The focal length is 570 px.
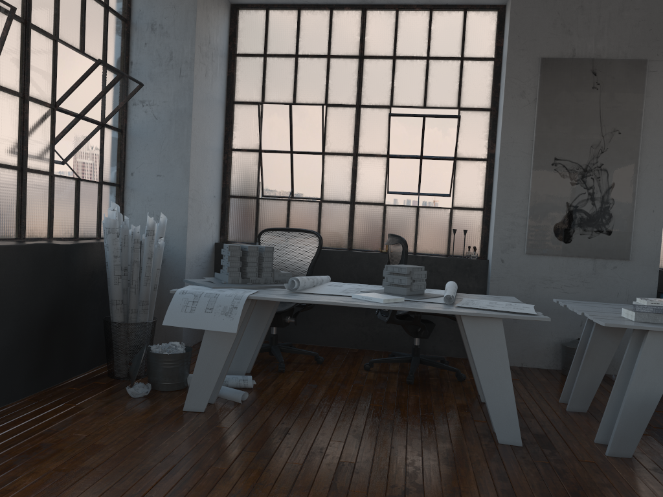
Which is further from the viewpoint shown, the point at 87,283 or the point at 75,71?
the point at 75,71

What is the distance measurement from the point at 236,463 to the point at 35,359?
1.60 meters

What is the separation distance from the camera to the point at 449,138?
16.7 feet

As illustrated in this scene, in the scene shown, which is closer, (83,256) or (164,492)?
(164,492)

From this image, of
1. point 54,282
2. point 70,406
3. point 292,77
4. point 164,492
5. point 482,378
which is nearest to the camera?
point 164,492

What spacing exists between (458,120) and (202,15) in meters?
2.33

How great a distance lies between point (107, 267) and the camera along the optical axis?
3853 mm

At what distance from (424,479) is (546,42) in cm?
386

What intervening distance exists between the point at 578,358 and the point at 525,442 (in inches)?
41.1

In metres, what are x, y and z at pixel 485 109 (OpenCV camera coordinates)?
(1.40, -1.40, 5.19)

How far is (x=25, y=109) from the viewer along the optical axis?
3568 mm

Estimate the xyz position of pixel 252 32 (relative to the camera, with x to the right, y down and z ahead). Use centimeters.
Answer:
(-75, -221, 547)

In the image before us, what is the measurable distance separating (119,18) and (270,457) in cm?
376

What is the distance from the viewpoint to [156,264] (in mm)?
3923

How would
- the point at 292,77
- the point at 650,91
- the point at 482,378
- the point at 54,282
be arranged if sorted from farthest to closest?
the point at 292,77 > the point at 650,91 > the point at 54,282 > the point at 482,378

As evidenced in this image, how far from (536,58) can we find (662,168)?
54.2 inches

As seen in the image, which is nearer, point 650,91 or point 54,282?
point 54,282

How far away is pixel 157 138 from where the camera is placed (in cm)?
476

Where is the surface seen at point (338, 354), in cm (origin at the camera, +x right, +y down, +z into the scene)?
(6, 79, 501)

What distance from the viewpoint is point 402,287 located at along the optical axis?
3.56 meters

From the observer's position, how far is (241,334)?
11.1ft

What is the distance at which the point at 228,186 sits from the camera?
5.55 meters

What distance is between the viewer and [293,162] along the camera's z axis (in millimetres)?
5511
